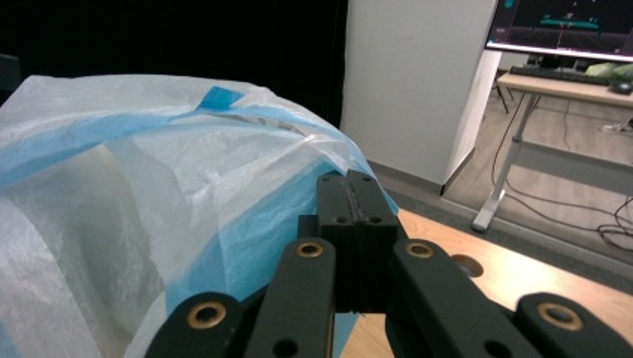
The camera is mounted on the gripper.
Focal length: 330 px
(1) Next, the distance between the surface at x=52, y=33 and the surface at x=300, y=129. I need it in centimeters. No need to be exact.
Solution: 122cm
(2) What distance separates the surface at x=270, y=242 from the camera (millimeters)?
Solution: Close to 102mm.
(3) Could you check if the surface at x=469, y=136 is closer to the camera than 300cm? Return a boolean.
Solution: True
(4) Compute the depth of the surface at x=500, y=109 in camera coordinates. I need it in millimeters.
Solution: Depth: 3573mm.
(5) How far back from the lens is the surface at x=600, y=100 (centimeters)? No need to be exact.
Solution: About 116cm.
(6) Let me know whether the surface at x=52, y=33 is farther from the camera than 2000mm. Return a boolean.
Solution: False
